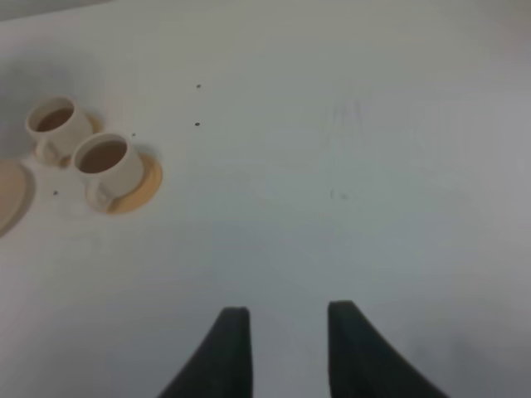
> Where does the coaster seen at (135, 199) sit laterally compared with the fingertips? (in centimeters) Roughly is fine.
left: 13
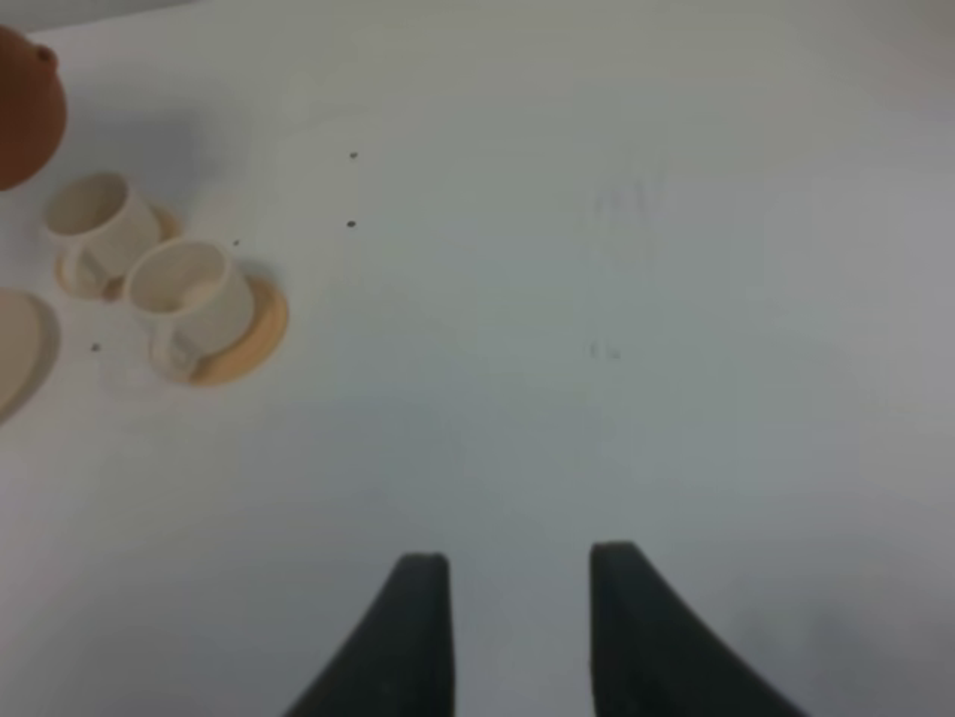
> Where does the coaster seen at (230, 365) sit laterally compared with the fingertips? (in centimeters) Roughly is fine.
left: 13
